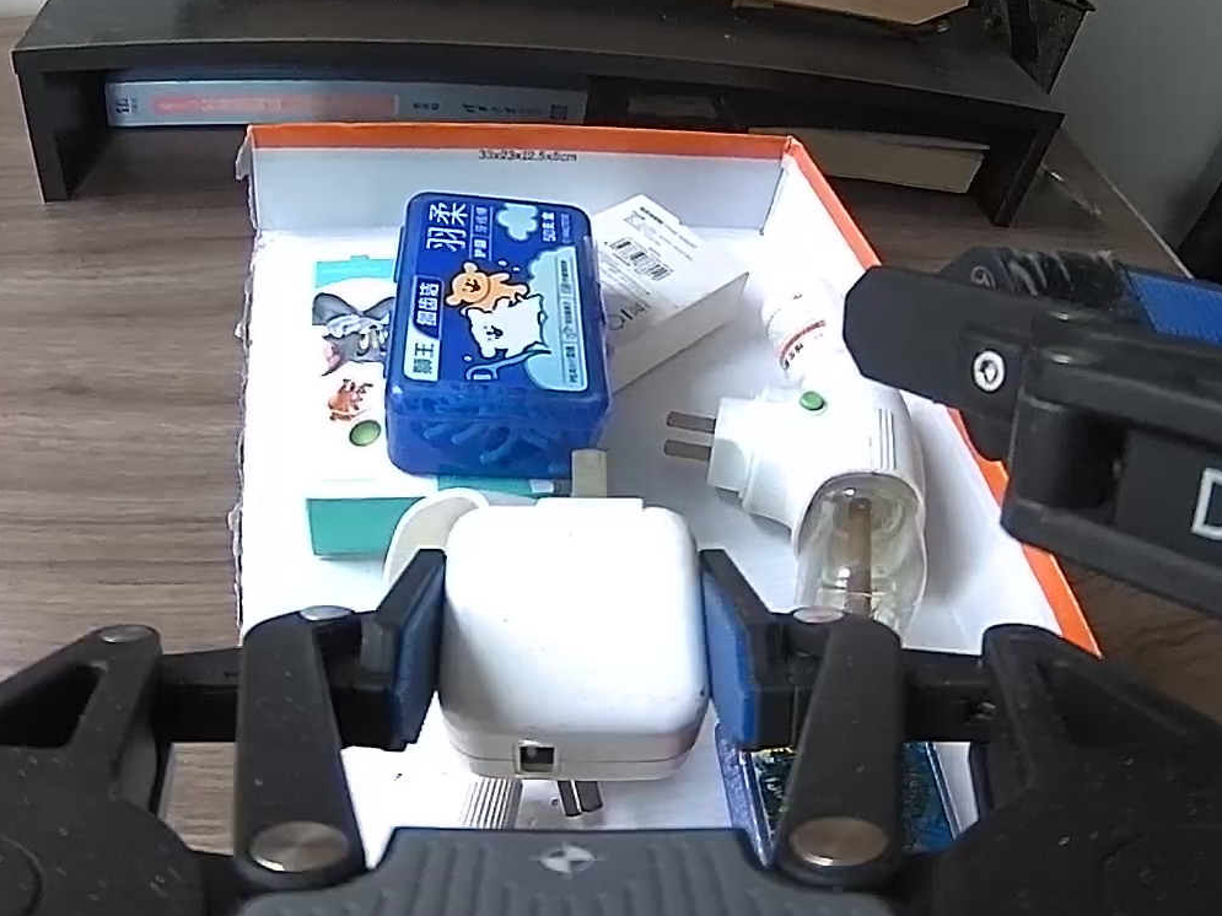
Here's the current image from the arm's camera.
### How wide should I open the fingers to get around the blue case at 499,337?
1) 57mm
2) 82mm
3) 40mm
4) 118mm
1

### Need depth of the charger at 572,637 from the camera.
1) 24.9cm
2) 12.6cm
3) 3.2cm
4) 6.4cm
2

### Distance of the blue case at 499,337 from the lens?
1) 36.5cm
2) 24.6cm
2

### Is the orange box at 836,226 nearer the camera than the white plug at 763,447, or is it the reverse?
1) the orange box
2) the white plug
2

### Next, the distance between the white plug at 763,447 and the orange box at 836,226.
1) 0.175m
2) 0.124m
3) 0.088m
2

